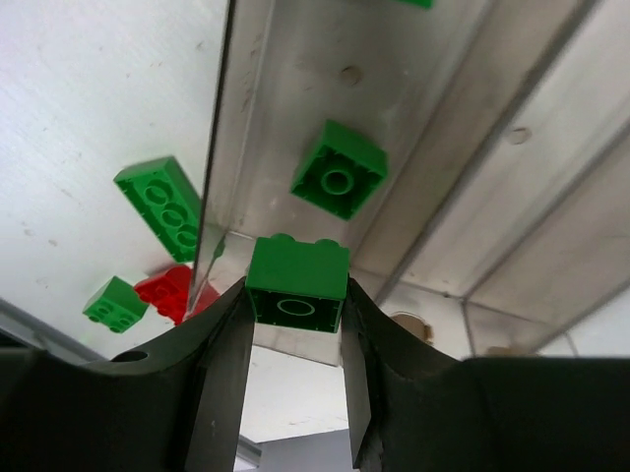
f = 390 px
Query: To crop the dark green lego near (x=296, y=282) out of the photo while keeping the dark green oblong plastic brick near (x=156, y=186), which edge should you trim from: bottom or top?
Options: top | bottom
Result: bottom
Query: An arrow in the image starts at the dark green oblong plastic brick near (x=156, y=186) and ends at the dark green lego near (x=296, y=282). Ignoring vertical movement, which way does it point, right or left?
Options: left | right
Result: right
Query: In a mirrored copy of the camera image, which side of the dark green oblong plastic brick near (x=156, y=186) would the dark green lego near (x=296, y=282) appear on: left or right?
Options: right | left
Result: left
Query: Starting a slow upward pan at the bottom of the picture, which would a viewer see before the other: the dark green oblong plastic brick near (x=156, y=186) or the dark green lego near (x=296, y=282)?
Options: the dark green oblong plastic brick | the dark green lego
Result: the dark green lego
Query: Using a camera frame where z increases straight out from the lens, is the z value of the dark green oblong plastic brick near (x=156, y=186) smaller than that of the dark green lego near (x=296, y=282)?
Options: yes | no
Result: no
